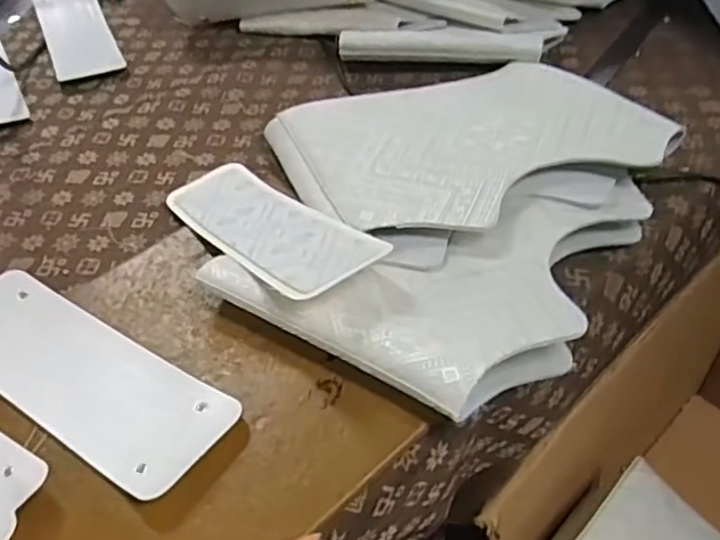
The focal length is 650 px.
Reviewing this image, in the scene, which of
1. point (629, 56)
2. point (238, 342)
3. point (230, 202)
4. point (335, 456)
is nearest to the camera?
point (335, 456)

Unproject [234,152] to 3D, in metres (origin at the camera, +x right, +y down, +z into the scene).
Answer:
(-0.135, -0.126, 0.700)

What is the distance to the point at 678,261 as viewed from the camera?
60.1 centimetres

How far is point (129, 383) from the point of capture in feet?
1.574

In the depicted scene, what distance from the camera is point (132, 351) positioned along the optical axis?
1.652 feet

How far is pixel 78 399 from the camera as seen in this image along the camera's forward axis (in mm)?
473

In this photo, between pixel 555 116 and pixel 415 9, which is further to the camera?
pixel 415 9

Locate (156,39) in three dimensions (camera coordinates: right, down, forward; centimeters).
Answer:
(-28.3, -32.1, 91.0)

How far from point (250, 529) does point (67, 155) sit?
497 millimetres

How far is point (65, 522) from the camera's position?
400mm

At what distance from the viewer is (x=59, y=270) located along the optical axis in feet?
1.932

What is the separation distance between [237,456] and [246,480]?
0.74 inches

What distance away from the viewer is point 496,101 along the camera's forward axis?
2.196 ft

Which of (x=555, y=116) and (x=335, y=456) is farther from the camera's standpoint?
(x=555, y=116)

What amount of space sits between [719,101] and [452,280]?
0.410m

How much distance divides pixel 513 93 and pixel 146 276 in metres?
0.408

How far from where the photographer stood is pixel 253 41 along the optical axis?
2.882 feet

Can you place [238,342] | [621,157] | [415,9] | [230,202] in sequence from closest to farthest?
1. [238,342]
2. [621,157]
3. [230,202]
4. [415,9]

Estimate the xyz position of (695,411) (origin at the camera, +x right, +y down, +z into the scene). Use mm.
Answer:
(611, 258, 1190)

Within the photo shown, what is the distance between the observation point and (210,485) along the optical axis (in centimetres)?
41.6

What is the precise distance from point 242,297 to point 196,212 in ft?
0.505

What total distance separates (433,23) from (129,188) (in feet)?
1.484

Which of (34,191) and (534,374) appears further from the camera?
(34,191)
